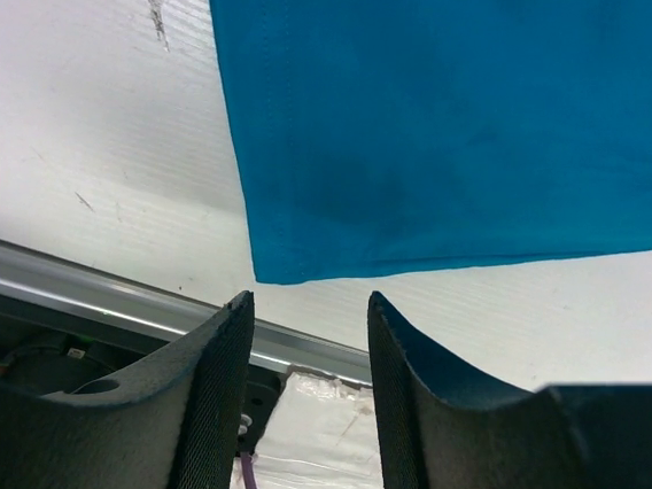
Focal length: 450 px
Q1. At what distance from the camera does the spot at pixel [445, 12] appear? Round it.
A1. approximately 13 cm

Q2. distance camera the spot at pixel [7, 115]
Round it.
A2. approximately 16 cm

Q3. Would you say the spot at pixel [162, 289] lies more than 34 cm from where the camera is? Answer yes or no.
A3. no

